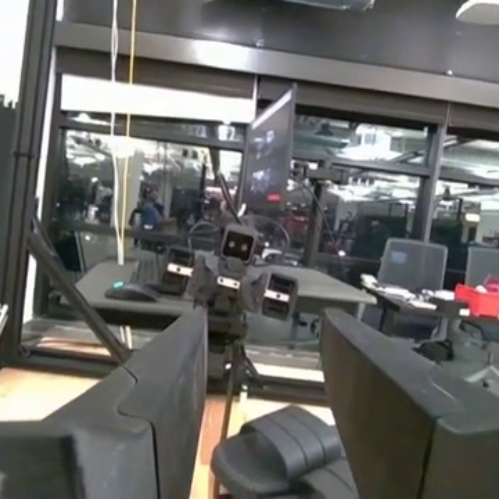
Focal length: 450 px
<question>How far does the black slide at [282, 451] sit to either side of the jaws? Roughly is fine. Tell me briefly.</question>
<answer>Just about 4 cm right.</answer>
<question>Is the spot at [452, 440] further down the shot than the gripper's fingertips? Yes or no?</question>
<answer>Yes.</answer>
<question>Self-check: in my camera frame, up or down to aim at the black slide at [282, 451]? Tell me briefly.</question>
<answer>Should be down.</answer>
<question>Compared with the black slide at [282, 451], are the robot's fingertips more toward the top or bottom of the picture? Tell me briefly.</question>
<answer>The robot's fingertips are nearer the top of the picture than the black slide at [282, 451].</answer>
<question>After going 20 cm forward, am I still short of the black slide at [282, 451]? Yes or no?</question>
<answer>Yes.</answer>
